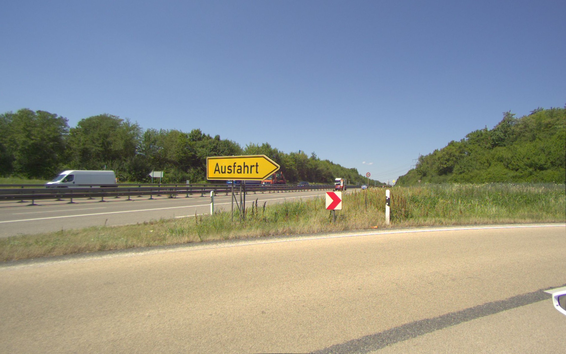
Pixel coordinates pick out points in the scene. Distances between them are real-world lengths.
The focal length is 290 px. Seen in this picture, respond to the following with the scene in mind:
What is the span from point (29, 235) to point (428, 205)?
538 inches

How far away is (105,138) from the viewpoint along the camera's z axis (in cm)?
6027

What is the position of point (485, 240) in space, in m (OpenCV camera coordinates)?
(4.56, 1.33, 6.59)

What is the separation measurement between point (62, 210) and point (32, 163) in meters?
56.7

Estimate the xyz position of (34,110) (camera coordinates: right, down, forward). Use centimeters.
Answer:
(-5290, -1401, 6134)

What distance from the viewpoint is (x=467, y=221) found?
932cm

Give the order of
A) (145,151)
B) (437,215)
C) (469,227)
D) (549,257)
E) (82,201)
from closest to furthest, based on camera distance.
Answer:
(549,257) < (469,227) < (437,215) < (82,201) < (145,151)

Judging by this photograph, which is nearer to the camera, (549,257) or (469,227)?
(549,257)

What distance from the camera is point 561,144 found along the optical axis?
53711mm

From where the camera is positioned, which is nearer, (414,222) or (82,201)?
(414,222)

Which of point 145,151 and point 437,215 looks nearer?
point 437,215

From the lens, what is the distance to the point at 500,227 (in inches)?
326

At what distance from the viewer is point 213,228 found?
29.2ft

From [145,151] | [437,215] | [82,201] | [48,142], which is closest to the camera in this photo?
[437,215]

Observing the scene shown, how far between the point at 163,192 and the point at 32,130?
1849 inches

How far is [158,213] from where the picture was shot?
11.8m

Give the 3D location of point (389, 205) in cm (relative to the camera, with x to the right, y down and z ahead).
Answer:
(367, 89, 1022)

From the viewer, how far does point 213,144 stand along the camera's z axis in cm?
7160

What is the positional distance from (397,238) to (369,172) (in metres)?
34.4

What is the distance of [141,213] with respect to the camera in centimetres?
1185

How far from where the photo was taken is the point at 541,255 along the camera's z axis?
17.6 ft

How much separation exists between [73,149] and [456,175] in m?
84.7

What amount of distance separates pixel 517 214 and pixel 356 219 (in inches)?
277
